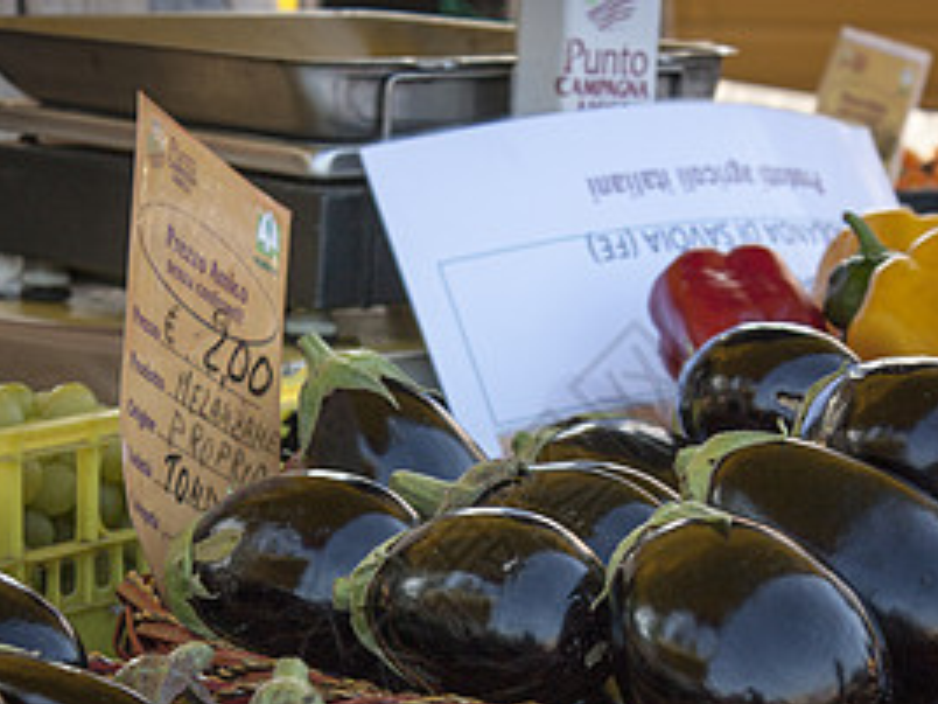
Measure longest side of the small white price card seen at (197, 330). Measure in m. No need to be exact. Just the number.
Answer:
0.19
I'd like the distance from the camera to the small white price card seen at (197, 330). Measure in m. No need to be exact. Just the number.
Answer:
1.31
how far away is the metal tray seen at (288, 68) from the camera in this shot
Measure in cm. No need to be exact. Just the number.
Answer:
170
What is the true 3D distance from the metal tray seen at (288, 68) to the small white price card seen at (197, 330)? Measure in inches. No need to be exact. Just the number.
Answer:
17
